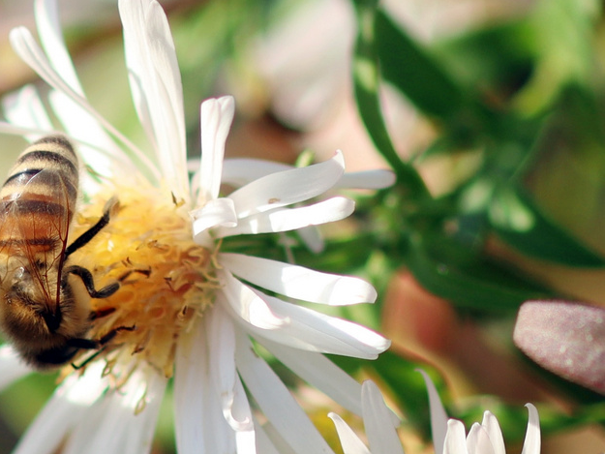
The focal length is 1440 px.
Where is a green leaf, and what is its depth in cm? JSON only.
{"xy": [373, 104], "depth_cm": 8.5}
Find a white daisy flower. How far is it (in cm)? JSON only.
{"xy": [172, 308], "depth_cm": 8.4}
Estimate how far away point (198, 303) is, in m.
0.083
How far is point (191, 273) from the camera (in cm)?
8.3
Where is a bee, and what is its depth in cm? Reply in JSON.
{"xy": [39, 253], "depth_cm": 8.3}
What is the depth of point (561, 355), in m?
0.067
